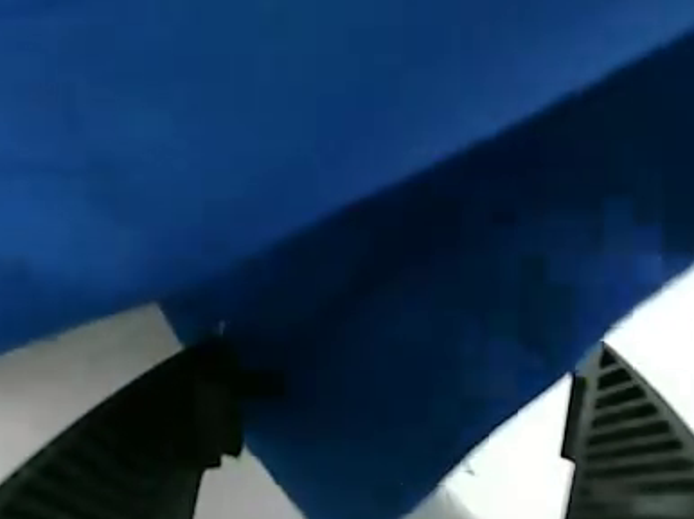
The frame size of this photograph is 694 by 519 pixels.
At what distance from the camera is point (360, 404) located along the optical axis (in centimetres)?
12.8

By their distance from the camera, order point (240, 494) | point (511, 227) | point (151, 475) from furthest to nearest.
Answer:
1. point (240, 494)
2. point (511, 227)
3. point (151, 475)

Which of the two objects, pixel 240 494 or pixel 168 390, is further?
pixel 240 494

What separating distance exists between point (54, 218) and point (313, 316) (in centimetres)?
4.6

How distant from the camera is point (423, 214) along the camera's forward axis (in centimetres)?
12.8

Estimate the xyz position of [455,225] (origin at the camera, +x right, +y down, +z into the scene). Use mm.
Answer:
(17, -5, 126)

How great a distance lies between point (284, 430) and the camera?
13.2 centimetres

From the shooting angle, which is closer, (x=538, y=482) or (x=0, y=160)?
(x=0, y=160)

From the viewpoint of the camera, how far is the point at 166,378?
116mm

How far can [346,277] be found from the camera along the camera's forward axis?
0.132 m

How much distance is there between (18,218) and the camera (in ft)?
0.430

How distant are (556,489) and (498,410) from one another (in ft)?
0.199

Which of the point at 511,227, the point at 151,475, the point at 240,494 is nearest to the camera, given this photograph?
the point at 151,475

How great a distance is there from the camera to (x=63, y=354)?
0.148m

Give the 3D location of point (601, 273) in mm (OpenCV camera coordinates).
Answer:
(36, 2, 118)

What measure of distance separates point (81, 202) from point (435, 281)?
2.34 inches

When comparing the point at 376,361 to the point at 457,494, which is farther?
the point at 457,494

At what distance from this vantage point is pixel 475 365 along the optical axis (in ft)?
0.401

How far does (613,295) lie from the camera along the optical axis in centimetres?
11.8

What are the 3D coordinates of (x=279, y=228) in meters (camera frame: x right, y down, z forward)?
(-0.011, -0.005, 0.128)

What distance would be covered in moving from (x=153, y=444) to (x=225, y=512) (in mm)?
63

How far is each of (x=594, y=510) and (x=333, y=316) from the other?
53 mm

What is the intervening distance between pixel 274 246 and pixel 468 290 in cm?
3.1
